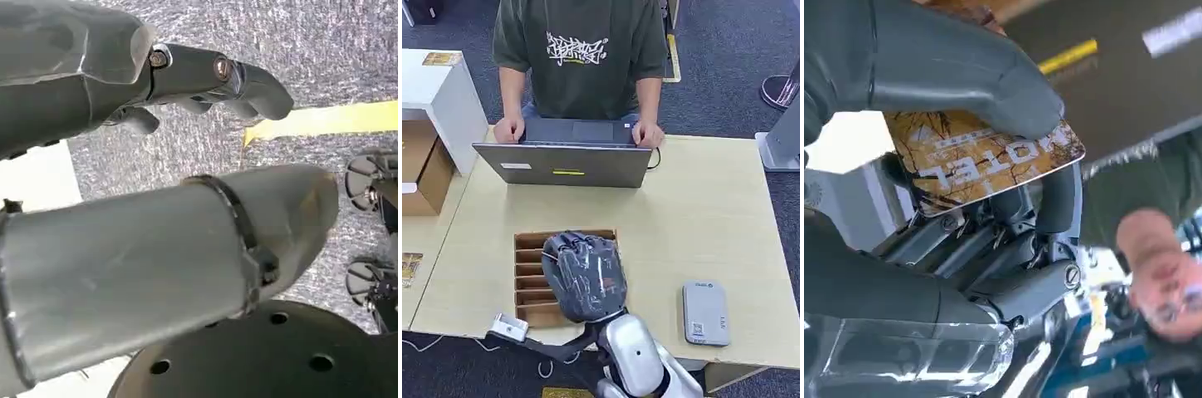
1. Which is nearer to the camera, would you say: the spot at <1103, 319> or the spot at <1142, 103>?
spot at <1142, 103>
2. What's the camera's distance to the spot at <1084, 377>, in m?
3.61
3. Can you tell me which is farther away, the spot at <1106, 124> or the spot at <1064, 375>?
spot at <1064, 375>
